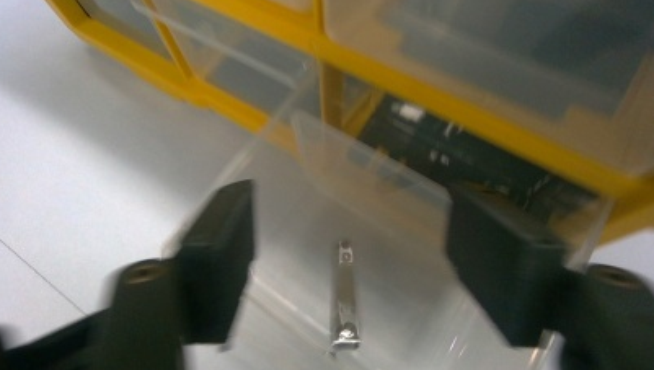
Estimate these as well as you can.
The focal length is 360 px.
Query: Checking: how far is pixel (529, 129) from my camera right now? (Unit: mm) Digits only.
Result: 116
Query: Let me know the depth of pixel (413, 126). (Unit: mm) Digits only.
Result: 228
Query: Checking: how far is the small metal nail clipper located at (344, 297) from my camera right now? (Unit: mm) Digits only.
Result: 185
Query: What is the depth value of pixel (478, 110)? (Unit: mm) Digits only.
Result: 121
